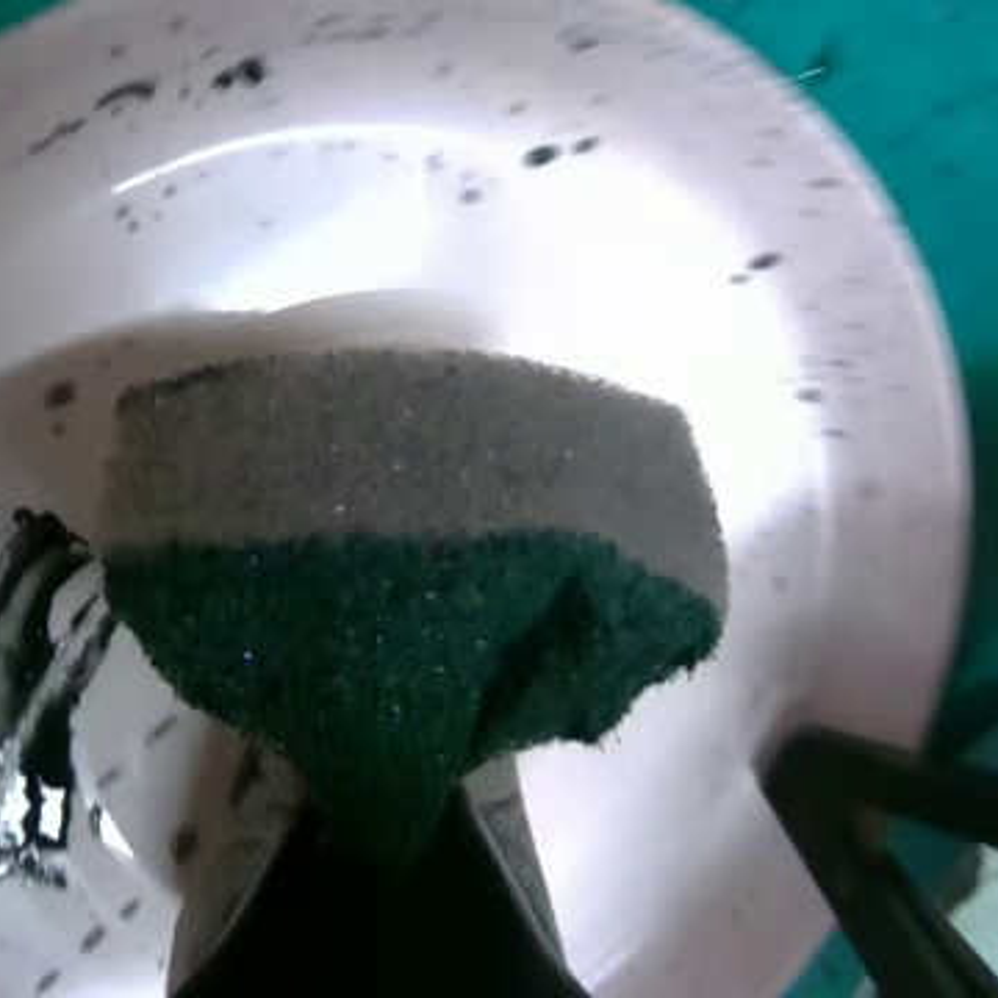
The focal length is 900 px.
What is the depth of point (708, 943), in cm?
17.1
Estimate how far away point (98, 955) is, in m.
0.125
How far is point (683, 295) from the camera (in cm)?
13.3
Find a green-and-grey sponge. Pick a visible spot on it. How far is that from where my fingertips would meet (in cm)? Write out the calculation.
Where the fingertips would meet: at (369, 820), depth ≈ 9.5 cm
Green-and-grey sponge: at (417, 564), depth ≈ 6.1 cm
Ahead = object depth - fingertip depth = 6.1 - 9.5 = -3.4 cm
Right of the fingertips ≈ 0.4 cm
Down from the fingertips ≈ -2.9 cm
Straight-line distance = √(ahead² + right² + down²) = √((-3.4)² + 0.4² + (-2.9)²) = 4.5 cm
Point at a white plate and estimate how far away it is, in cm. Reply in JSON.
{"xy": [295, 198], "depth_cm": 11.0}
